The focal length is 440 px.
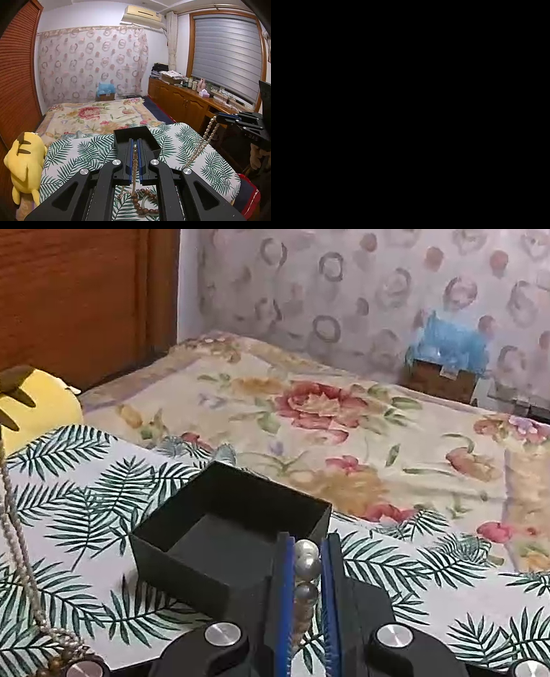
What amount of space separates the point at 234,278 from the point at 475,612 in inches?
87.66

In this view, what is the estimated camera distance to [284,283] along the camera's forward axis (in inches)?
85.33

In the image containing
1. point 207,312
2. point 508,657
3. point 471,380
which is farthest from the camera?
point 207,312

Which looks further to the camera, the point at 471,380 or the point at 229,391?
the point at 471,380

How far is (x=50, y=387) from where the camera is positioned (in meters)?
0.809

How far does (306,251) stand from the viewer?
2040 millimetres

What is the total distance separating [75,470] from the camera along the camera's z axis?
50.1cm

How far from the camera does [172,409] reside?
117.1cm

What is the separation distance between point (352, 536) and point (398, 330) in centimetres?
183.5

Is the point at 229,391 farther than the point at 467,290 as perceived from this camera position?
No

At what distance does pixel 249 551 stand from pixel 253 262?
6.765 ft

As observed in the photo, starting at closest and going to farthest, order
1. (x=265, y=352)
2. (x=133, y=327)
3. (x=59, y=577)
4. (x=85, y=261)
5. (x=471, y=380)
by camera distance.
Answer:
(x=59, y=577)
(x=85, y=261)
(x=133, y=327)
(x=265, y=352)
(x=471, y=380)

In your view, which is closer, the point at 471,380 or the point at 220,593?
the point at 220,593

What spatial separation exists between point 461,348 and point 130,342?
143.5 centimetres

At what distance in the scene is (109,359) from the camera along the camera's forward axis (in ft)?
4.404

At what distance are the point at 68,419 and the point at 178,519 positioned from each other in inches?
21.26

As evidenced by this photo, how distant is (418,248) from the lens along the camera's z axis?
1.832m

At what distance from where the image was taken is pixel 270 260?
2.135m

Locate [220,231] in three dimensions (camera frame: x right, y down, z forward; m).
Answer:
(-0.308, -1.170, 2.153)

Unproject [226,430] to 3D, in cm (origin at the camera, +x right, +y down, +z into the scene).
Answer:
(-12.4, -5.6, 113.7)

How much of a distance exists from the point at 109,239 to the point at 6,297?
15.81 inches

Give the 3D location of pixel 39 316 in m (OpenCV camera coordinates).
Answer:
(-0.630, -0.351, 1.021)

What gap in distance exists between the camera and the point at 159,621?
0.342 m
